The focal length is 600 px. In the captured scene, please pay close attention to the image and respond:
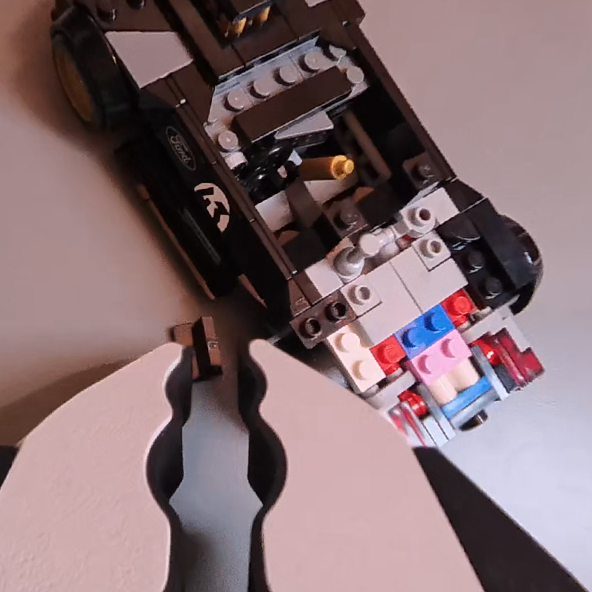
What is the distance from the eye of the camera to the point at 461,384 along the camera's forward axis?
158mm

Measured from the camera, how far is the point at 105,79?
14.9cm

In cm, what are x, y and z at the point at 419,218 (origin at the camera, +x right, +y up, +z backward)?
(2.9, 1.8, -16.0)

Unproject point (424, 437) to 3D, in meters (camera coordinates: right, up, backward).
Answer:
(0.031, -0.037, -0.152)

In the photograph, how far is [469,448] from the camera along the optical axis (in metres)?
0.179

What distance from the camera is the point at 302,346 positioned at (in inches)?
5.82

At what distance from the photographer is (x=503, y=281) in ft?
0.540

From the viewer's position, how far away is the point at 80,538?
0.072 meters

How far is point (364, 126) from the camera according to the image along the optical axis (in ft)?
0.562

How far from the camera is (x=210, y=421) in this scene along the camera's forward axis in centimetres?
15.5

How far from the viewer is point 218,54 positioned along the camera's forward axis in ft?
0.494
